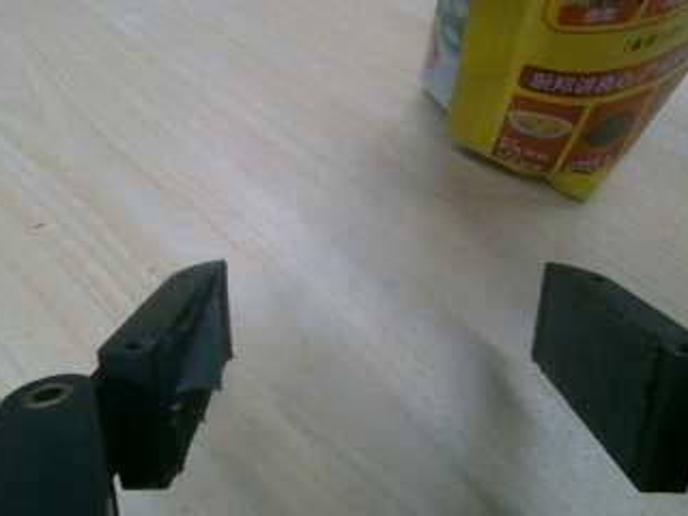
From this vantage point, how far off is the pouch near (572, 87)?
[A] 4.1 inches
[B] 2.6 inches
A
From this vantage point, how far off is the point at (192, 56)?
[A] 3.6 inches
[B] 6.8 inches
B
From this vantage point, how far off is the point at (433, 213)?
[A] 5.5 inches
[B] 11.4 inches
A
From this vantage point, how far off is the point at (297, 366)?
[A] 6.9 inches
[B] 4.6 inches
B
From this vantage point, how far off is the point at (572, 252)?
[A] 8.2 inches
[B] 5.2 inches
B
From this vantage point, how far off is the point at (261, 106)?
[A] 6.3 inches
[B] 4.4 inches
A
